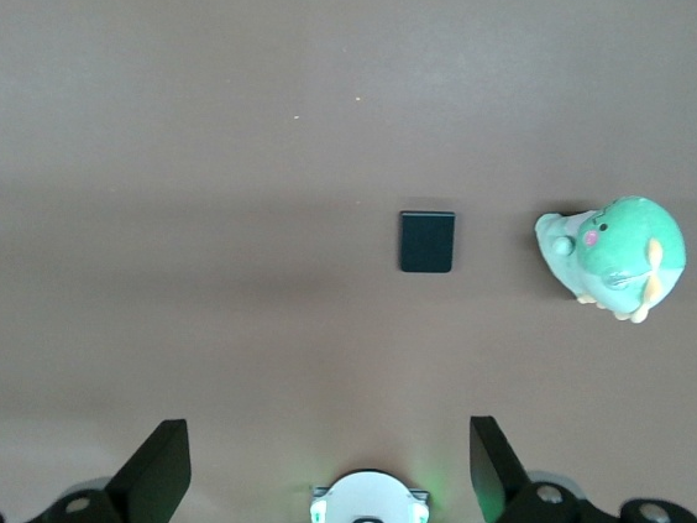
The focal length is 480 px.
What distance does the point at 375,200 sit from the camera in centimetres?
64.8

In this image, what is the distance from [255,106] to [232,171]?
0.090 meters

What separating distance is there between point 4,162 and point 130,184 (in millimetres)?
176

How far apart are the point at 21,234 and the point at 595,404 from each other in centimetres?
87.8

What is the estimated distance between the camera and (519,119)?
607mm

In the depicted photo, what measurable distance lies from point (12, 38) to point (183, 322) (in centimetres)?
43.2

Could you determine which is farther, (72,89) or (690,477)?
(690,477)

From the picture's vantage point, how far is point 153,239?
0.681 meters

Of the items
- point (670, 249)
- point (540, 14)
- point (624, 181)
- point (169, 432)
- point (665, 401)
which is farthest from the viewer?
point (665, 401)

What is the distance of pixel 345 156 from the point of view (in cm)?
63.4

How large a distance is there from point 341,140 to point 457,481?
0.561 metres

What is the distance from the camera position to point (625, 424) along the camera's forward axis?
0.718 m

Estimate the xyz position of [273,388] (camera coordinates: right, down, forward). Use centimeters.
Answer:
(-11.4, 19.4, 73.6)

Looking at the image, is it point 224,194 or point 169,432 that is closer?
point 169,432

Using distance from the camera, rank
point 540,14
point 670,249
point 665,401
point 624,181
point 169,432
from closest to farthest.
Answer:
point 169,432 < point 670,249 < point 540,14 < point 624,181 < point 665,401

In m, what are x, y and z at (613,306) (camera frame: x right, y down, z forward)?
(0.288, 0.048, 0.510)

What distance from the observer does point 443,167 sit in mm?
630

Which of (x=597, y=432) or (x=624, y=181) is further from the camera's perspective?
(x=597, y=432)

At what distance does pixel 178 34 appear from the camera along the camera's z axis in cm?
60.3

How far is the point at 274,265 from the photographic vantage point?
26.82 inches

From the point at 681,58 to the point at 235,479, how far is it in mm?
879

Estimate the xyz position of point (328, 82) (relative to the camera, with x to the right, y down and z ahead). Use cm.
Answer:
(-2.6, -23.0, 60.9)

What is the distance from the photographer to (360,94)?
2.003ft
